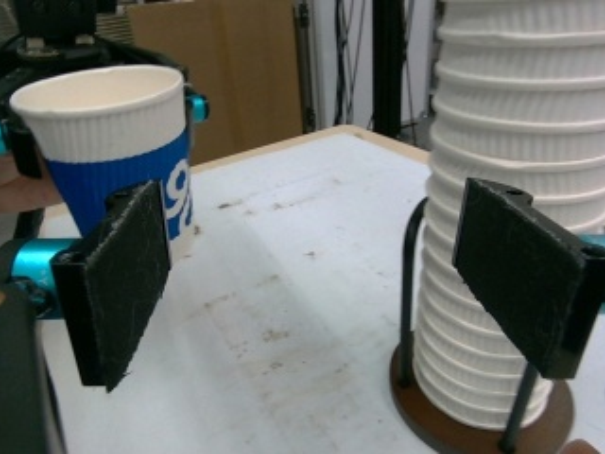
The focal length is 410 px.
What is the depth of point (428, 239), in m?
0.212
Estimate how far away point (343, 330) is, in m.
0.327
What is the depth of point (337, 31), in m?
1.364
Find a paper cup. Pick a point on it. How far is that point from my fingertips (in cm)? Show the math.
Where the fingertips would meet: at (312, 250), depth ≈ 11.2 cm
Paper cup: at (103, 116), depth ≈ 15.9 cm
Forward = object depth − fingertip depth = 15.9 − 11.2 = 4.7 cm
Right of the fingertips ≈ -7.7 cm
Down from the fingertips ≈ -4.9 cm
Total distance = √(forward² + right² + down²) = √(4.7² + (-7.7)² + (-4.9)²) = 10.3 cm
